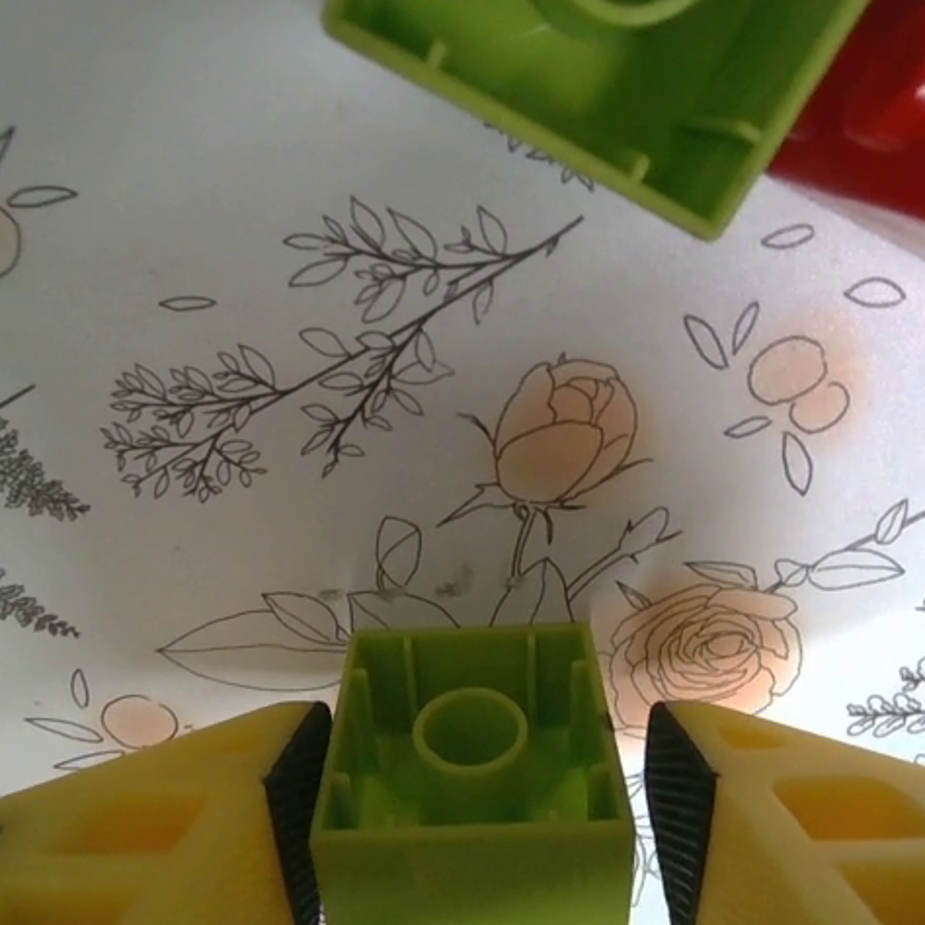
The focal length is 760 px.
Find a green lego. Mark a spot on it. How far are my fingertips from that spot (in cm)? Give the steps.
Where the fingertips would meet: at (491, 736), depth ≈ 9.4 cm
Green lego: at (477, 806), depth ≈ 8.2 cm
Ahead = object depth − fingertip depth = 8.2 − 9.4 = -1.2 cm
Right of the fingertips ≈ -0.2 cm
Down from the fingertips ≈ 0.4 cm
Total distance = √(ahead² + right² + down²) = √((-1.2)² + (-0.2)² + 0.4²) = 1.3 cm
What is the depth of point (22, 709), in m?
0.106
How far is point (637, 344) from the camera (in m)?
0.084
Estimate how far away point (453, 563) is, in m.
0.096
